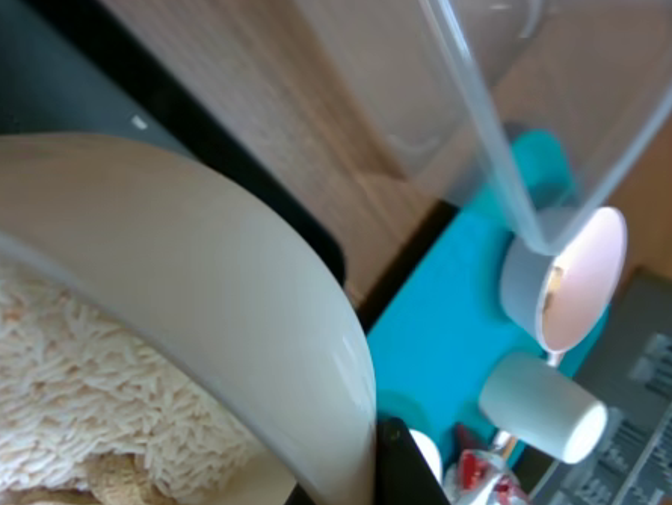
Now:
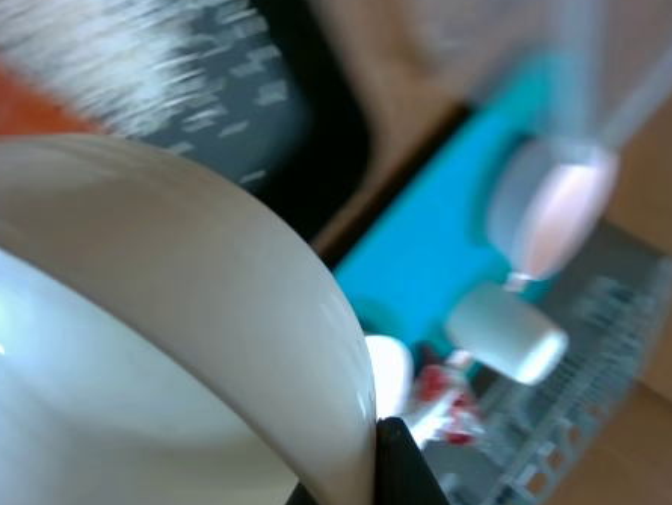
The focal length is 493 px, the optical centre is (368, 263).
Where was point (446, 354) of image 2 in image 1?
[486, 435]
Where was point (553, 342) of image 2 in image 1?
[601, 415]
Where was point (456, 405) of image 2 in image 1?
[502, 491]
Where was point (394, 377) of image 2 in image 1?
hidden
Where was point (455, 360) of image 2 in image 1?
[496, 441]
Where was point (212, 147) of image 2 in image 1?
hidden
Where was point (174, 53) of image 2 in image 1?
hidden
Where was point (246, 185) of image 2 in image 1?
hidden
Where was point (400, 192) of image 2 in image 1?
[398, 288]
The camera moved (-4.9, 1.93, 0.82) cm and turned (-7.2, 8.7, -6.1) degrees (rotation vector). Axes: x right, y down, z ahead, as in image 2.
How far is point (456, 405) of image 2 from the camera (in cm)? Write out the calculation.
In image 1: (502, 491)
Lens distortion: small
Without the rotation = (502, 491) rotated by (7.2, -8.7, 6.1) degrees = (400, 423)
Shift in x = 400 − 456 = -56 px
Pixels from centre = 400 − 368 = 32 px
Depth = (focal length × move right − pixels from centre × move ahead) ÷ shift = (493 × (-4.9) − 32 × 0.82) ÷ (-56) = (-2415.7 − 26.24) ÷ (-56) = -2441.94 ÷ (-56) = 43.6 cm
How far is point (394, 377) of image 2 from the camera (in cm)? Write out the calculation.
In image 1: hidden, so can't triangulate
Depth by eye ≈ 39.3 cm
